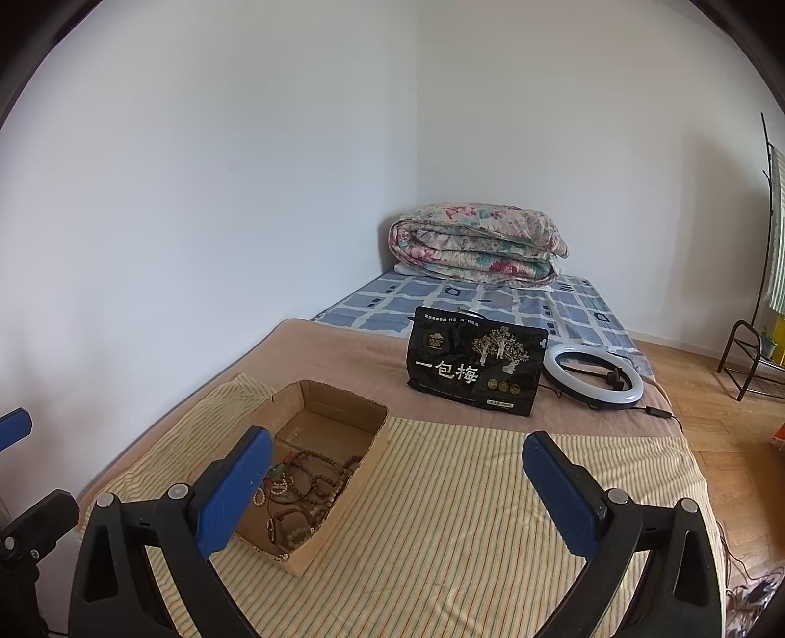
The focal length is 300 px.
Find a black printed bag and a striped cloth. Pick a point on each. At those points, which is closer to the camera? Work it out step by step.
Black printed bag: pixel (472, 359), depth: about 50.0 cm
Striped cloth: pixel (448, 545), depth: about 28.0 cm
Comparison: 28.0 < 50.0
Closer: striped cloth
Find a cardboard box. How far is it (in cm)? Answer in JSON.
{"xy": [312, 415], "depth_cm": 47.1}
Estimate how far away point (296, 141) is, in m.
0.645
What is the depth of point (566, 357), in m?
0.636
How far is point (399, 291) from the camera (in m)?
1.101
